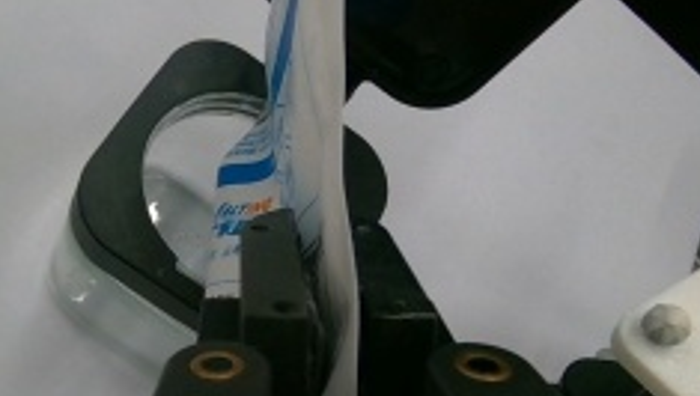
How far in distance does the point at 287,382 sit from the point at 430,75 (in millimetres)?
126

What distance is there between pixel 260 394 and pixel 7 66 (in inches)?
8.46

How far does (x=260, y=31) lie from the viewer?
11.76 inches

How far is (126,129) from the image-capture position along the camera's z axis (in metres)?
0.158

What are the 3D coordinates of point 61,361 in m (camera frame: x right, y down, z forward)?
(-0.097, 0.055, 0.201)

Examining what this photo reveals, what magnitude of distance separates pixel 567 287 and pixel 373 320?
0.276 metres

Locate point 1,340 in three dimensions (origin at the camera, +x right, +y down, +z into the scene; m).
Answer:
(-0.114, 0.046, 0.194)

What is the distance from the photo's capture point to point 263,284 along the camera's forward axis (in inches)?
3.43

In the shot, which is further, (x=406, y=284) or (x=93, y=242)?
(x=93, y=242)

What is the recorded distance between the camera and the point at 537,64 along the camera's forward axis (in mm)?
392

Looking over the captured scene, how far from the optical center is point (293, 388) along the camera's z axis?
3.14 inches

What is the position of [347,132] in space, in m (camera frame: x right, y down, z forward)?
(-0.002, -0.019, 0.192)

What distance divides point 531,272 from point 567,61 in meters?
0.144

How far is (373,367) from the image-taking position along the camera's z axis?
83 millimetres

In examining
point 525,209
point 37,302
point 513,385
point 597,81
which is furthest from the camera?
point 597,81

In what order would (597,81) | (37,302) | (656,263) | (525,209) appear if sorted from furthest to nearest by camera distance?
(597,81)
(656,263)
(525,209)
(37,302)

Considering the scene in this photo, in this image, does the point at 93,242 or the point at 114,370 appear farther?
the point at 114,370

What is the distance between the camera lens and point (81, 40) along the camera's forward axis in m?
0.251

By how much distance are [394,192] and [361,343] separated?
22.1cm

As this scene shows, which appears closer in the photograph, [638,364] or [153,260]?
[638,364]

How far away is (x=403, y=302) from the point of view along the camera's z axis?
8.6 centimetres

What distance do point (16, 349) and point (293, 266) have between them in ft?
0.490

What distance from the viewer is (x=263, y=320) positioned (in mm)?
79
